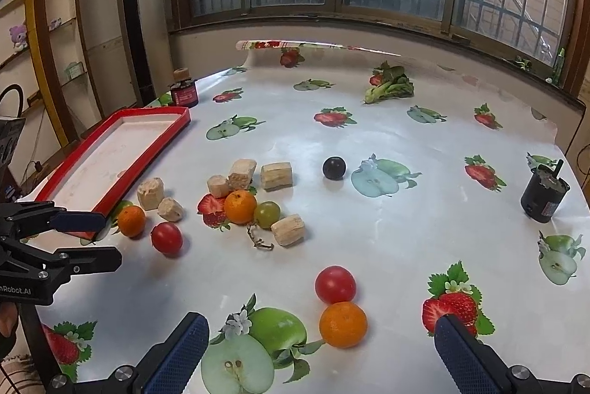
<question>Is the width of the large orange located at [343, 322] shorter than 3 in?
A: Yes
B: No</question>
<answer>A: Yes</answer>
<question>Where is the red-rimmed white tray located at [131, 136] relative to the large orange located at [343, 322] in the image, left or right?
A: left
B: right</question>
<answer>A: left</answer>
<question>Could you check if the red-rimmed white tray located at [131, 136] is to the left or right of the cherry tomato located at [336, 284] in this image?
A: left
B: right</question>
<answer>A: left</answer>
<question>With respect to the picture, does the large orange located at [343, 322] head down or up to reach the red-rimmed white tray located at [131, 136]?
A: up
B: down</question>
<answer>A: up</answer>
